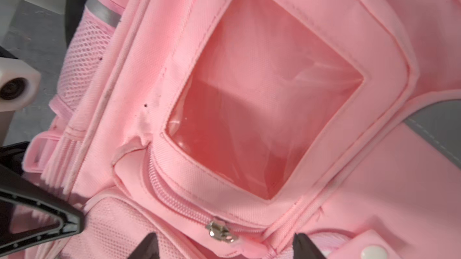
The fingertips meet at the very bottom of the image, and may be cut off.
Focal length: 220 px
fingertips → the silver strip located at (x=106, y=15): 15 cm
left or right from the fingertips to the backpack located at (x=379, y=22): right
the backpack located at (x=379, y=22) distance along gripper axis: 4 cm
